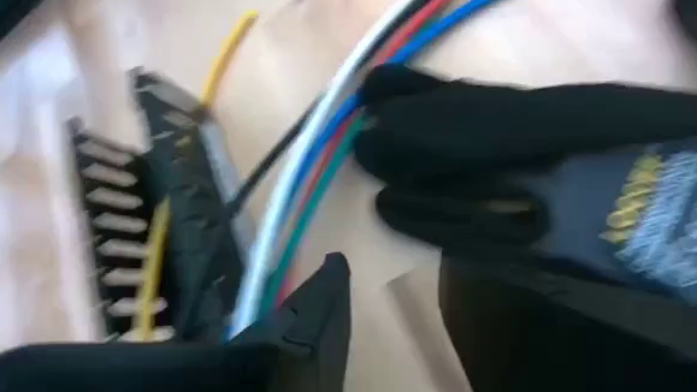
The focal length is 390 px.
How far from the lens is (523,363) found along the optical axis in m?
0.063

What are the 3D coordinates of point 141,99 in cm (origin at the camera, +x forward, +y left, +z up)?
(18.3, 9.7, 4.5)

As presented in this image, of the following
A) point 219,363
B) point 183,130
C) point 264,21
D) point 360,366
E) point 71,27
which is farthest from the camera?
point 71,27

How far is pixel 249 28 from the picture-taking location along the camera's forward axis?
0.218m

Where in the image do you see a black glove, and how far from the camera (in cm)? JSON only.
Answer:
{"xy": [572, 124], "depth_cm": 12.5}

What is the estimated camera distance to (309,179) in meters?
0.175

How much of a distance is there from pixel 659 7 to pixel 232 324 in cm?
19.7

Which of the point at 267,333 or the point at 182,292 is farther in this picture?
the point at 182,292

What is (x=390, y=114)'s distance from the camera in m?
0.151

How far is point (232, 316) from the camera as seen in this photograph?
151mm

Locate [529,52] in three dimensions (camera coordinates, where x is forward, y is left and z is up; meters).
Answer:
(0.154, -0.072, 0.058)

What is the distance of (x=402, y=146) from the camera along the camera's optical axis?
147 mm

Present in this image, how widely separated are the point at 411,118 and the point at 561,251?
0.069m

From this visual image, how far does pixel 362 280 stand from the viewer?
0.528 ft

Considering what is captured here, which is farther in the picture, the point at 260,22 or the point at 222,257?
the point at 260,22

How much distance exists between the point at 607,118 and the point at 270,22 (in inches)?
6.69

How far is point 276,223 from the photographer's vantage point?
159mm

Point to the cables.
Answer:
(319, 136)

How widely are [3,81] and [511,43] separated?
376mm
